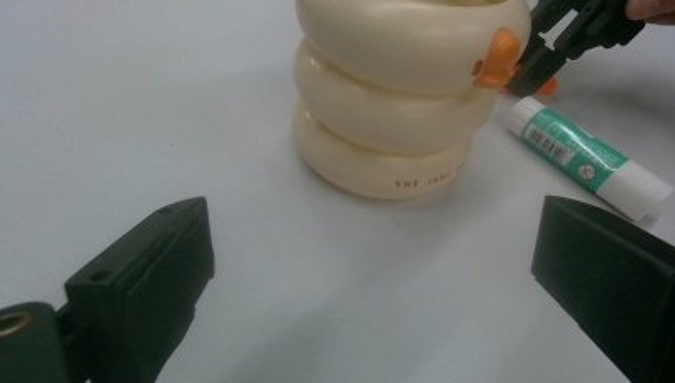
(1) Nearer to camera: the spot at (x=532, y=306), or the spot at (x=518, y=67)?
A: the spot at (x=532, y=306)
B: the spot at (x=518, y=67)
Solution: A
(2) Range to the spot at (x=572, y=4)?
A: 266 millimetres
B: 145 millimetres
C: 490 millimetres
Solution: A
(3) How far from the camera would you say the spot at (x=672, y=156) is?
A: 2110 millimetres
B: 1048 millimetres
C: 258 millimetres
D: 520 millimetres
Solution: C
(4) Which of the spot at (x=448, y=276) and the spot at (x=535, y=367) is at the greater distance from the camera?
A: the spot at (x=535, y=367)
B: the spot at (x=448, y=276)
Solution: B
(5) What's the distance to the spot at (x=17, y=285) from the camera position?
A: 203 millimetres
B: 103 millimetres
C: 73 millimetres
D: 144 millimetres
Solution: D
(6) How far is the spot at (x=532, y=306) away from the spot at (x=448, y=276)?
A: 39 millimetres
B: 22 millimetres
C: 72 millimetres
Solution: A
(7) Determine the distance from the spot at (x=672, y=156) to the spot at (x=518, y=67).
A: 125 millimetres
B: 84 millimetres
Solution: A
